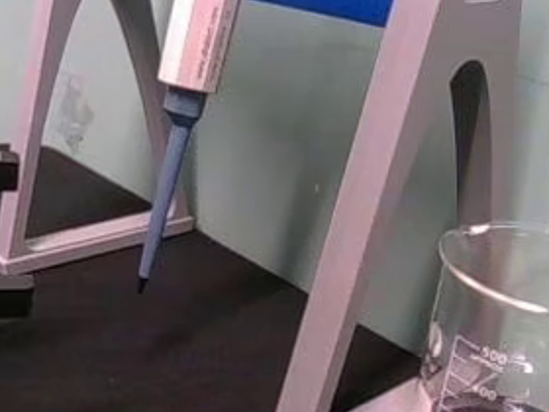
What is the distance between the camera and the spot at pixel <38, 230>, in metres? About 0.610 metres from the camera.
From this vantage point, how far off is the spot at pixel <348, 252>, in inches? It's 12.6 inches away.
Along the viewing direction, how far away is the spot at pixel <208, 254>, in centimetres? Roughly 58.9 centimetres.
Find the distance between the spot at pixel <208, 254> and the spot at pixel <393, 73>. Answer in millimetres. The distance is about 309 millimetres.
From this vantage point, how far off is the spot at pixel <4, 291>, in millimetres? Approximately 293 millimetres.
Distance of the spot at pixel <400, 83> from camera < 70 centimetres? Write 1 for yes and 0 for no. 1
